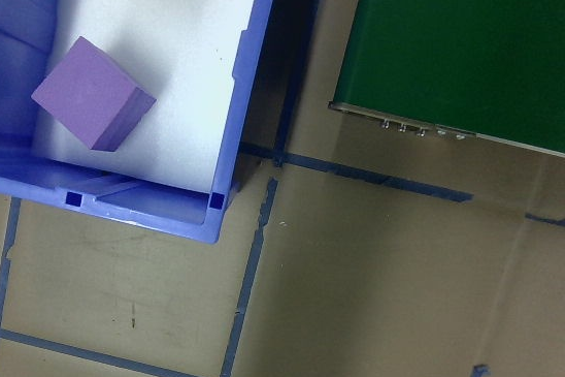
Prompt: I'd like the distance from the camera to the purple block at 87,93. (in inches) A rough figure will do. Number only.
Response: 14

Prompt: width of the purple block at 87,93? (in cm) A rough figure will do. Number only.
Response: 7

